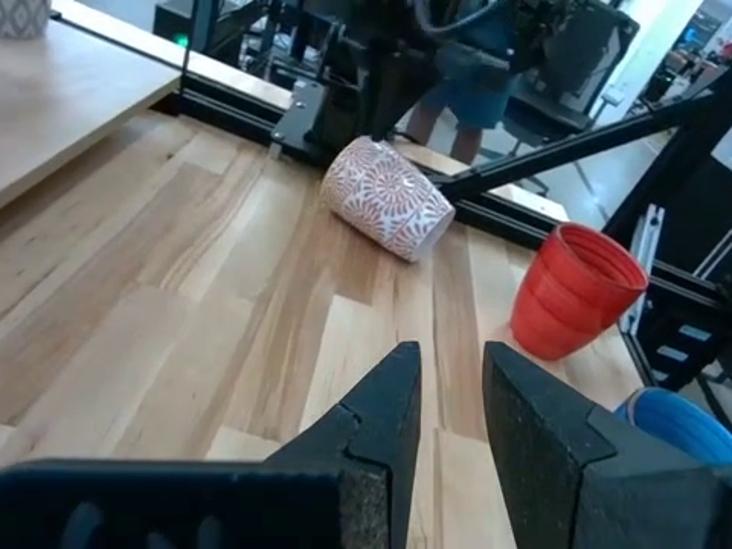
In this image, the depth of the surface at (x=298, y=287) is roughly 39.8 centimeters.
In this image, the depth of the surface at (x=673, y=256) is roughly 267.1 centimeters.
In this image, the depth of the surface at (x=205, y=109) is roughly 54.5 centimeters.
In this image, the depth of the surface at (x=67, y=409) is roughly 26.6 centimeters.
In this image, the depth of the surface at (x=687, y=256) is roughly 257.9 centimeters.
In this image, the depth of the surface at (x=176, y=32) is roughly 195.9 centimeters.
